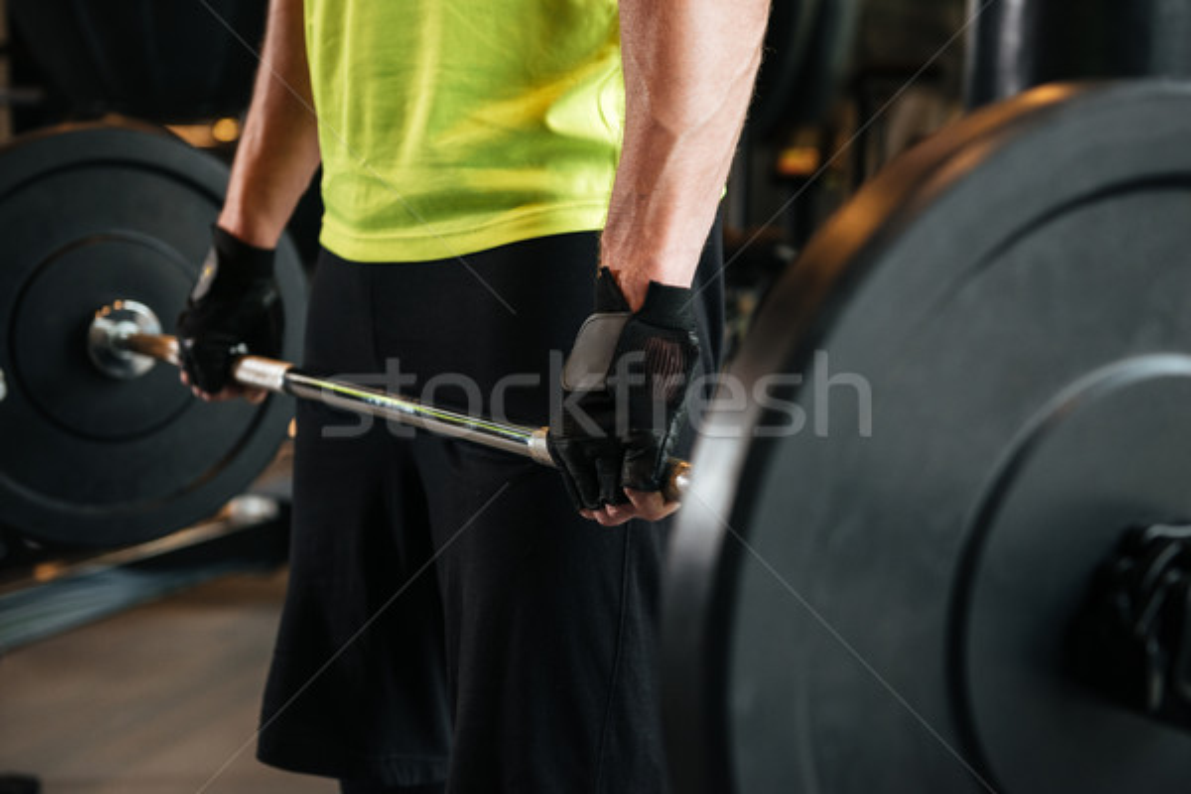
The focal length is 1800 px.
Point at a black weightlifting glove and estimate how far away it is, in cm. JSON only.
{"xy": [624, 394], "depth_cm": 110.6}
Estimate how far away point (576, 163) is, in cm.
119.9
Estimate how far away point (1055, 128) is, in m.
0.88
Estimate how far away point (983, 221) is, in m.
0.88
